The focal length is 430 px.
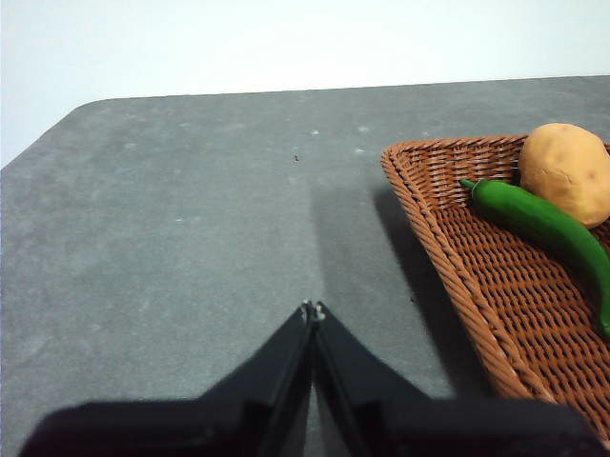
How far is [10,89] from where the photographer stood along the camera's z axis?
693 millimetres

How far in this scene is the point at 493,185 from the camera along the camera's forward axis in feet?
1.133

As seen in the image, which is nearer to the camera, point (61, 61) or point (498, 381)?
point (498, 381)

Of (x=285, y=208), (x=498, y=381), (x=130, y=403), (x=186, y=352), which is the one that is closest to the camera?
(x=130, y=403)

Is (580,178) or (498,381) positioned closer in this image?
(498,381)

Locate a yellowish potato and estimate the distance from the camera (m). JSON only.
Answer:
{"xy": [569, 171], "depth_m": 0.318}

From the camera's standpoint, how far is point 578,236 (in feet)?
0.968

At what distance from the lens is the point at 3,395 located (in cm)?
24.7

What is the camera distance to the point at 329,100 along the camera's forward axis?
2.268 ft

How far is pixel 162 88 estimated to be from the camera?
719 mm

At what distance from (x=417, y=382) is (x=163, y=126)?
50.8cm

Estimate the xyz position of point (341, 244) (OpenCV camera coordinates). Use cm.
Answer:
(2.5, 1.3, 36.2)

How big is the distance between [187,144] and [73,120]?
0.728ft

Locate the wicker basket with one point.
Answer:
[477, 276]

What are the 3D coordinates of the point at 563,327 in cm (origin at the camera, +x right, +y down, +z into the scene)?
(15.1, 5.9, 26.1)

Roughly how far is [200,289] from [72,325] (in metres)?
0.085

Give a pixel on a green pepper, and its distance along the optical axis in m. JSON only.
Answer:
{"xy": [543, 224], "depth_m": 0.314}

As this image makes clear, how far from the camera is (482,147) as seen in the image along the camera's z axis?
0.379 meters

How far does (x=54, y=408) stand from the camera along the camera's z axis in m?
0.239
